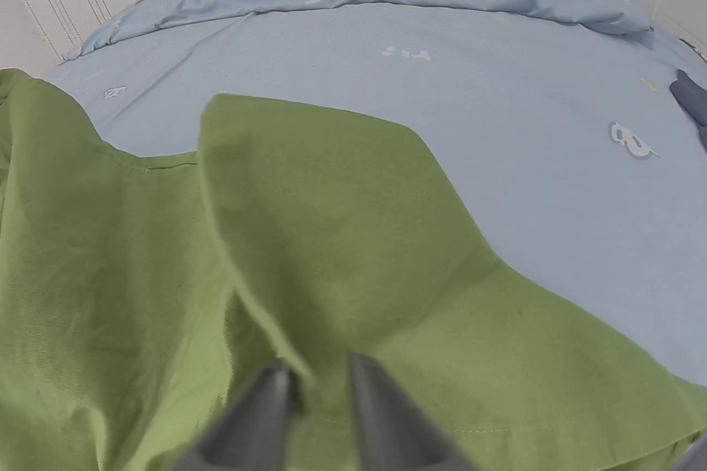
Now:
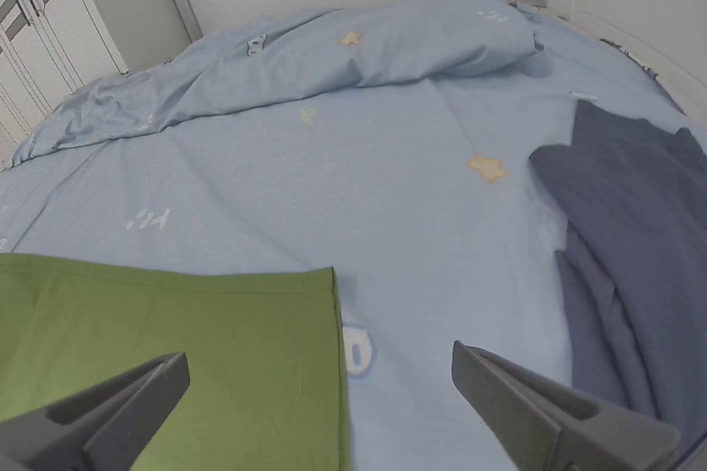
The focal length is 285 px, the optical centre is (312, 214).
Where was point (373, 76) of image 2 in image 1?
[544, 10]
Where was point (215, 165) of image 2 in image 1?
[446, 33]
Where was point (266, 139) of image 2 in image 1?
[482, 27]
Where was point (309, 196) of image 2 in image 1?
[557, 66]
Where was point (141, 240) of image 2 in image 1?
[410, 65]
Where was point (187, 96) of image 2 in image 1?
out of view
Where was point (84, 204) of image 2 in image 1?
[273, 46]
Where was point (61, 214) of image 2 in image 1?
[232, 54]
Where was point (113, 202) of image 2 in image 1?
[328, 43]
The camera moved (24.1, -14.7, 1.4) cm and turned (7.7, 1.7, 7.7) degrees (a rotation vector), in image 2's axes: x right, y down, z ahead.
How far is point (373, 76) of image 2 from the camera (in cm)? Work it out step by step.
Same point in image 1: (544, 10)
Lens distortion: too large to triangulate
Estimated depth ≈ 36.0 cm
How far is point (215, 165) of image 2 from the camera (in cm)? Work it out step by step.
Same point in image 1: (446, 33)
Lens distortion: too large to triangulate
Estimated depth ≈ 31.8 cm
